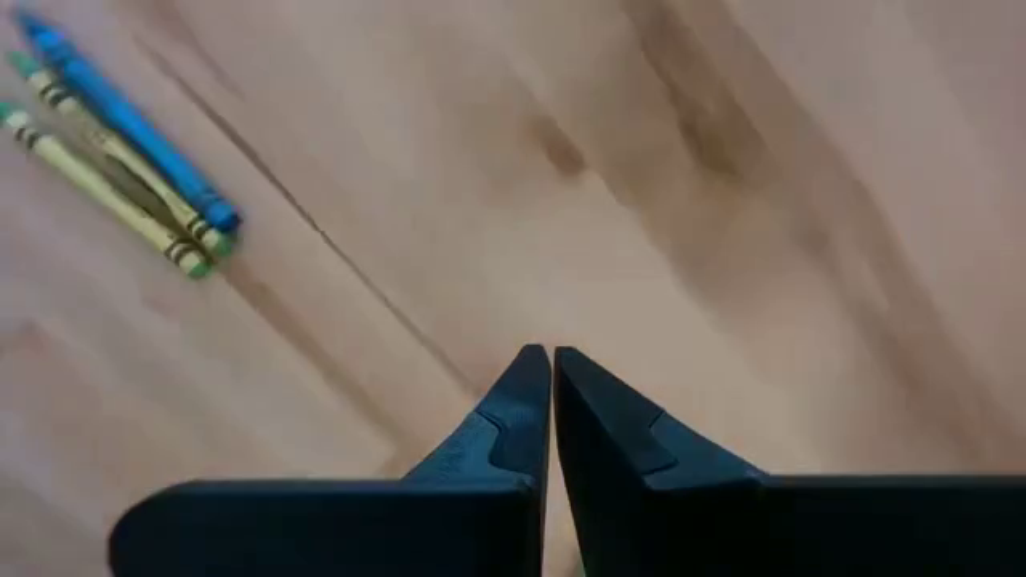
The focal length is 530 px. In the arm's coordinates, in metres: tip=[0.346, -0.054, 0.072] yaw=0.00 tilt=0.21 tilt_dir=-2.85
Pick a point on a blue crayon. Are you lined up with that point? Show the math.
Blue crayon: at (52, 45)
Spot straight below the gripper: (587, 253)
Offset right in the picture: about -0.179 m
Offset up in the picture: about 0.065 m
Picture right, in the arm's axes = (cos(yaw), sin(yaw)) = (cos(0.00), sin(0.00)) = (1.000, 0.000)
Picture up, in the arm's axes = (-sin(yaw), cos(yaw)) = (0.000, 1.000)
Move = offset right * picture right + offset up * picture up = -0.179 * (1.000, 0.000) + 0.065 * (0.000, 1.000) = (-0.179, 0.065) m
New position = tip + move = (0.346, -0.054) + (-0.179, 0.065) = (0.167, 0.011) m
Length of the move = sqrt((-0.179)^2 + 0.065^2) = 0.190 m
Lined up (within 0.02 m)? 0.190 >= 0.02, so no
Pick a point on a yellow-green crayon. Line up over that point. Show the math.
Yellow-green crayon: at (180, 249)
Spot straight below the gripper: (587, 253)
Offset right in the picture: about -0.152 m
Offset up in the picture: about -0.006 m
Picture right, in the arm's axes = (cos(yaw), sin(yaw)) = (cos(0.00), sin(0.00)) = (1.000, 0.000)
Picture up, in the arm's axes = (-sin(yaw), cos(yaw)) = (0.000, 1.000)
Move = offset right * picture right + offset up * picture up = -0.152 * (1.000, 0.000) + (-0.006) * (0.000, 1.000) = (-0.152, -0.006) m
New position = tip + move = (0.346, -0.054) + (-0.152, -0.006) = (0.194, -0.060) m
Length of the move = sqrt((-0.152)^2 + (-0.006)^2) = 0.152 m
Lined up before the move (within 0.02 m)? 0.152 >= 0.02, so no
